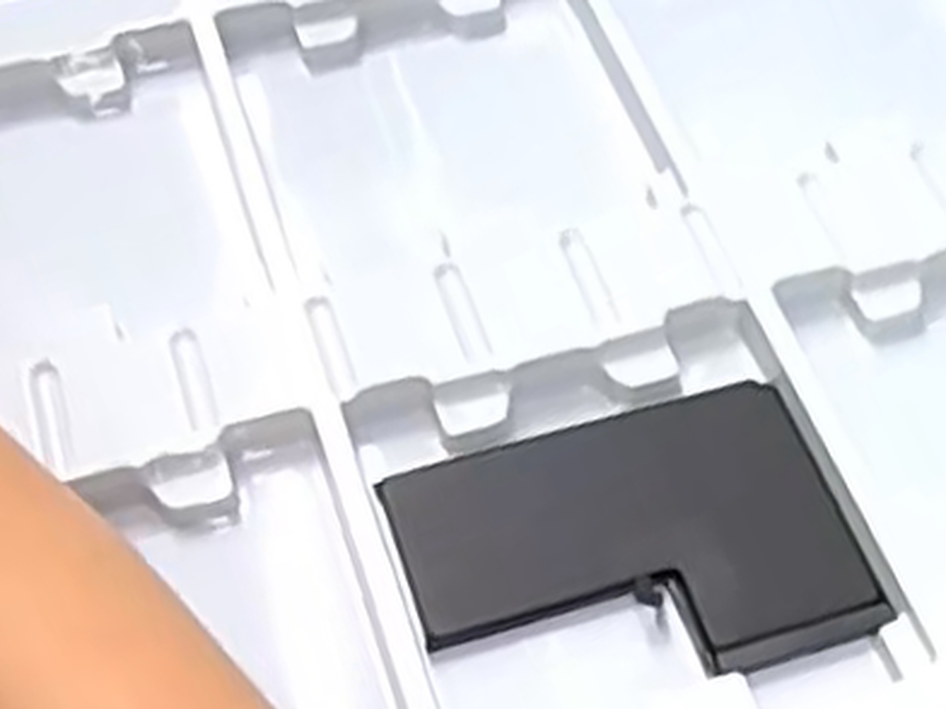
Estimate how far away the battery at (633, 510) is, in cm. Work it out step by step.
Edges: (417, 614), (839, 500)
Real size: about 9.0 cm
Apparent size = sqrt((839 - 417)^2 + (614 - 500)^2) = 437 px
Focal length: about 1460 px
Distance = focal length * real size / apparent size = 1460 * 9.0 / 437 = 30.1 cm
